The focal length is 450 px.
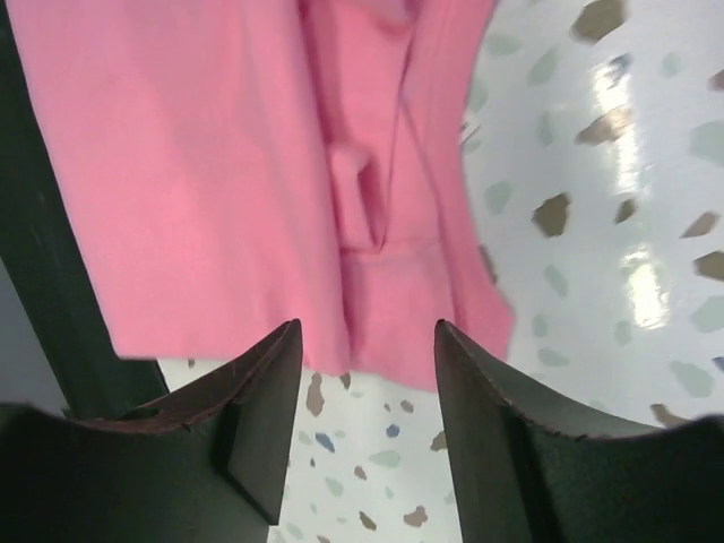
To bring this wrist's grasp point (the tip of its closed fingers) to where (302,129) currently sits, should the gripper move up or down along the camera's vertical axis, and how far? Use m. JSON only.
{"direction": "up", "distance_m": 0.082}

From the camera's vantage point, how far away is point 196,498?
0.200ft

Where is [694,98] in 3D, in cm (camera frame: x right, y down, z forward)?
(12.2, -6.8, 16.6)

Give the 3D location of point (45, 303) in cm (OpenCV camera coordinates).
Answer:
(-25.1, 1.9, 33.9)

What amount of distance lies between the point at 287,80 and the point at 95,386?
0.295 m

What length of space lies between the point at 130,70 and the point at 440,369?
206 mm

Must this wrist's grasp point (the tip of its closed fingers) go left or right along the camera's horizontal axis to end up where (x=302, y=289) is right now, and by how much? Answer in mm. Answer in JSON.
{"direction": "left", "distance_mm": 33}

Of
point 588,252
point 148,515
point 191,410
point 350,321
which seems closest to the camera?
point 148,515

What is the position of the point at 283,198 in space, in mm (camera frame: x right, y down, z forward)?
(-41, -38, 210)

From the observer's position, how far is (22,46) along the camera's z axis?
0.224m

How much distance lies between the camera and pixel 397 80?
20.3 centimetres

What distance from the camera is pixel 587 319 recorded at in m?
0.204

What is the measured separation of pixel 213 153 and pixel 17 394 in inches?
13.26

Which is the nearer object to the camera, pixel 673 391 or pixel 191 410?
pixel 191 410

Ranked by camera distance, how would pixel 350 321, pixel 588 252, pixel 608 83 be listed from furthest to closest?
pixel 350 321, pixel 588 252, pixel 608 83

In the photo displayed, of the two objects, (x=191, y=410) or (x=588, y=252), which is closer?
(x=191, y=410)

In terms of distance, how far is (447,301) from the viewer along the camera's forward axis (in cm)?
22.3

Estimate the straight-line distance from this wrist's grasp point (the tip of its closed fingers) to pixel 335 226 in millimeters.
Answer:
77

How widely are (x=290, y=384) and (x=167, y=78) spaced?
17.1 centimetres

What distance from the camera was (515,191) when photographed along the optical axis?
0.199m

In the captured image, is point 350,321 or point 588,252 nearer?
point 588,252

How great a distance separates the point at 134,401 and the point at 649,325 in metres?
0.329

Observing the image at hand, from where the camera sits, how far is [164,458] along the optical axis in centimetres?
5.1

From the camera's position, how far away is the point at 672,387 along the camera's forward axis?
0.199m

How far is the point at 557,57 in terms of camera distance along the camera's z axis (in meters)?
0.179

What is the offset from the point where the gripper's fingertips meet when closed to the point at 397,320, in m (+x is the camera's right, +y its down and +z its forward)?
(0.015, 0.004, 0.087)

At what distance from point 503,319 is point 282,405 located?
0.136 meters
